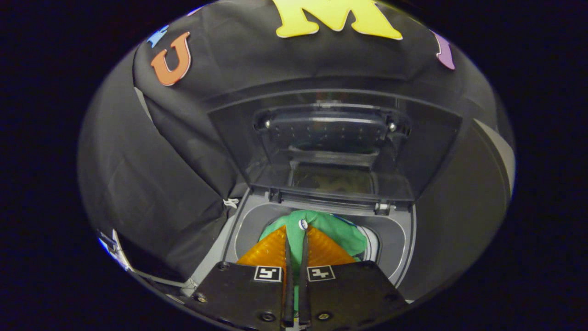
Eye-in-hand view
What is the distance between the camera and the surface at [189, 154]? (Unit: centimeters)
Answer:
It's roughly 76.1 centimeters from the lens.
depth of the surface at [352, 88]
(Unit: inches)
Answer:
It's roughly 15.2 inches from the lens.
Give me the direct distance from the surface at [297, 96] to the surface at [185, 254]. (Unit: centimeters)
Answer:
About 128.3 centimeters apart.
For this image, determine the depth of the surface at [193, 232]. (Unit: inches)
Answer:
About 34.0 inches.
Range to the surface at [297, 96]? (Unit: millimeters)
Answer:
Somewhere near 129 millimeters.
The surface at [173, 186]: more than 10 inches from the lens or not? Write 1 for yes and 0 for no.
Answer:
1
